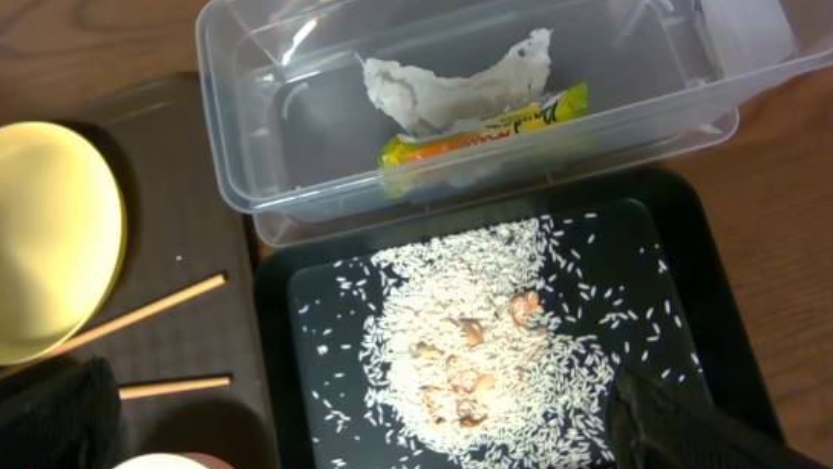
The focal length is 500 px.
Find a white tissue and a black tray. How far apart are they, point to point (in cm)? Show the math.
White tissue: at (415, 95), depth ~ 33.5 cm
Black tray: at (654, 193), depth ~ 30.5 cm
Gap across the image ~ 15.9 cm
Depth gap = 33.5 - 30.5 = 3.0 cm
Total distance = sqrt(gap across the image**2 + depth gap**2) = sqrt(15.9**2 + 3.0**2) = 16.2 cm
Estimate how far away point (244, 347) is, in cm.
34.8
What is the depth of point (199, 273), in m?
0.363
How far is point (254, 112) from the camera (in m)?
0.342
